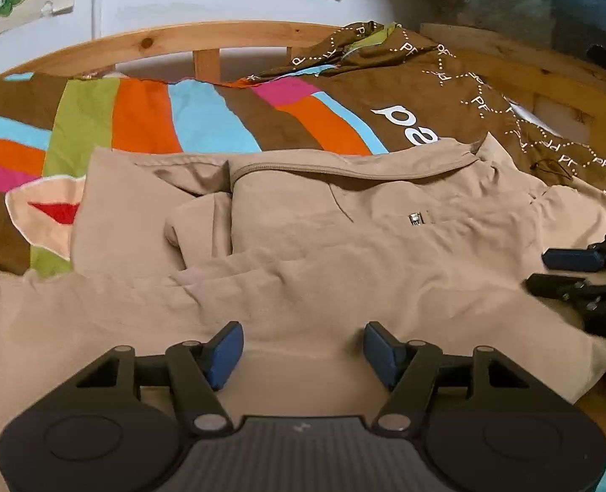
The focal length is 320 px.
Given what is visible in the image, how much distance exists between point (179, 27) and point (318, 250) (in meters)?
0.493

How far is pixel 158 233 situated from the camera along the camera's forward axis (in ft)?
0.670

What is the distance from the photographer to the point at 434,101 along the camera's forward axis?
45.3 centimetres

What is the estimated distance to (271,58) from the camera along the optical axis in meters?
0.530

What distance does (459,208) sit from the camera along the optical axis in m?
0.212

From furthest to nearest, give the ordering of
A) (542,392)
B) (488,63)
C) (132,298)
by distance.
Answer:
(488,63) → (132,298) → (542,392)

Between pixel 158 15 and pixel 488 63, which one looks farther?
pixel 488 63

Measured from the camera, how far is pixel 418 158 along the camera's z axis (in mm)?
270

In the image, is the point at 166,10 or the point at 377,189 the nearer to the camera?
the point at 377,189

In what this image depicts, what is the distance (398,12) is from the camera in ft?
2.086

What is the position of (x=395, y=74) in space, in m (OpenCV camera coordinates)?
(0.165, -0.310, 0.489)

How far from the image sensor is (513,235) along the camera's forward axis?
195mm

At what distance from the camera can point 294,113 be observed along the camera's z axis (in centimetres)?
40.6

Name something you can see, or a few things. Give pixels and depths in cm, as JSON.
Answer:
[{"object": "large beige garment", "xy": [342, 250], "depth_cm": 17.0}, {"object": "wooden bed rail", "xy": [215, 34], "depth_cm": 44.6}, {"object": "bedspread", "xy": [144, 119], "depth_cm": 35.0}]

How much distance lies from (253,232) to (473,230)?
0.150m

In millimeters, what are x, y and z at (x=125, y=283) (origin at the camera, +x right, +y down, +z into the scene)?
(-98, 20, 154)

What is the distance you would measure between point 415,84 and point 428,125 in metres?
0.106

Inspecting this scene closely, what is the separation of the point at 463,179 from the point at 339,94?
28.6cm
